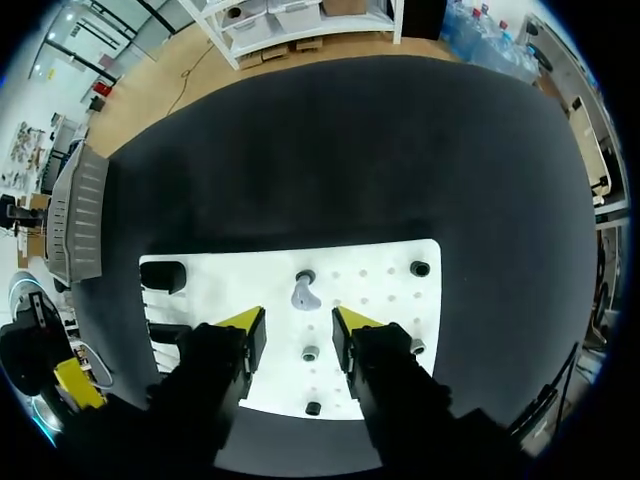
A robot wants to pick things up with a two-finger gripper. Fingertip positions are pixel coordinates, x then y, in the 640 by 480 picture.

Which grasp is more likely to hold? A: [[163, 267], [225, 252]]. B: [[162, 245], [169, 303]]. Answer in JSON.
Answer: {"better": "B", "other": "finger_hits_object"}

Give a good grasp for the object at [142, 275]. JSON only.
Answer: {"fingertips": [[166, 249], [169, 299]]}

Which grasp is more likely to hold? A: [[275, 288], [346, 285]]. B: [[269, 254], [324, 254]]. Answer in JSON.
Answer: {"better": "A", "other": "misses"}

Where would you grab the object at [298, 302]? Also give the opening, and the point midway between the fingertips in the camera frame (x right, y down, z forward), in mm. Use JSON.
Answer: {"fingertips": [[283, 285], [339, 288]], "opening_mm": 39, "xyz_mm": [2, 37, 141]}

